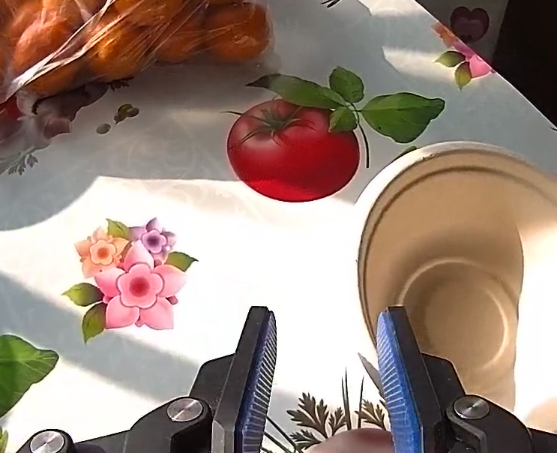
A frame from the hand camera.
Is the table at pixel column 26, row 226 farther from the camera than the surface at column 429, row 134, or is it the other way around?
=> The surface at column 429, row 134.
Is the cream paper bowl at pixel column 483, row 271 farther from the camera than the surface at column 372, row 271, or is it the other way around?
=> The cream paper bowl at pixel column 483, row 271.
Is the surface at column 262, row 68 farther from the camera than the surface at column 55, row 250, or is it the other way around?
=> The surface at column 262, row 68.
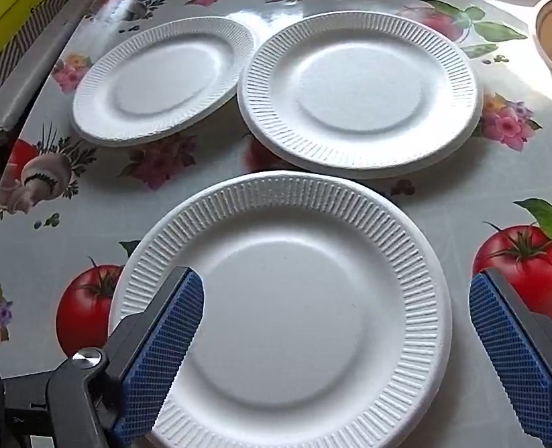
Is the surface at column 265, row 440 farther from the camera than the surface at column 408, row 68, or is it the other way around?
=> The surface at column 408, row 68.
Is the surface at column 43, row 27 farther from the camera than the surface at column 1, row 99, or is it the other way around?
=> The surface at column 43, row 27.
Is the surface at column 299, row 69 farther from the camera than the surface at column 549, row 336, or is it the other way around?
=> The surface at column 299, row 69.
